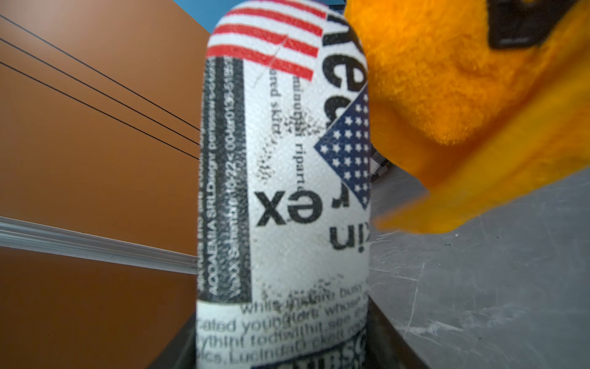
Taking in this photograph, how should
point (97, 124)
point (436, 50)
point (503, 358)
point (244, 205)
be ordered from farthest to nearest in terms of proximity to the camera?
point (97, 124) → point (503, 358) → point (436, 50) → point (244, 205)

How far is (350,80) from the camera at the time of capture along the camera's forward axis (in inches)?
2.87

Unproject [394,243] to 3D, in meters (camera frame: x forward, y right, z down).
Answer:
(0.277, 0.141, 0.078)

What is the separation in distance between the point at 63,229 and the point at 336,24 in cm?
77.0

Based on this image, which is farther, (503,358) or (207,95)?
(503,358)

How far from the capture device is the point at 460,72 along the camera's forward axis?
0.297 feet

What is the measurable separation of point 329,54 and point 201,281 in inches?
3.17

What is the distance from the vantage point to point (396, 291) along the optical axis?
10.03 inches

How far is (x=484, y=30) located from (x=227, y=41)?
4.06 inches

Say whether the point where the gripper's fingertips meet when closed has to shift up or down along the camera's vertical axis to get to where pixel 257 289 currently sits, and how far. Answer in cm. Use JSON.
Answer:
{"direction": "up", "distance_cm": 2.1}

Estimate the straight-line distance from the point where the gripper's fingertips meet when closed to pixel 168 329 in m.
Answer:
0.610

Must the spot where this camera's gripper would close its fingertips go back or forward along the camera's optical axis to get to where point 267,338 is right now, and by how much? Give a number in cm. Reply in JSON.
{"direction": "back", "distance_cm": 3.4}

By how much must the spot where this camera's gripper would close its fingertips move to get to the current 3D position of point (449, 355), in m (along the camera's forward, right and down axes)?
(0.109, 0.159, 0.111)

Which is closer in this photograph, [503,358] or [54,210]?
[503,358]

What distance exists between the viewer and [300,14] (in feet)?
0.235

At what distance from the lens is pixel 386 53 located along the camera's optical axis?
0.087 meters

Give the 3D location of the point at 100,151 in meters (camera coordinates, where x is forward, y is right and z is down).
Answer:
(0.490, -0.449, -0.066)

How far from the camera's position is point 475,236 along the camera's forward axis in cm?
22.1

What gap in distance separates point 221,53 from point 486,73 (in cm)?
11.0

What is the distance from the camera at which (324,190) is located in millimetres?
67

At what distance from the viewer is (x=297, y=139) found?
0.067 meters

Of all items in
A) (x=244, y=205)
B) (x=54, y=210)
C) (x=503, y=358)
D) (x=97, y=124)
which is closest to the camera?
(x=244, y=205)

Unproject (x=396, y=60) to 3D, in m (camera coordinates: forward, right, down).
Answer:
(0.087, 0.046, -0.048)

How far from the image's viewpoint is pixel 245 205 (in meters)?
0.062

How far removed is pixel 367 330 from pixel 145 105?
594 millimetres

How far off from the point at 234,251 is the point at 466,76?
117 millimetres

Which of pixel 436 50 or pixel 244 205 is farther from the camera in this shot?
pixel 436 50
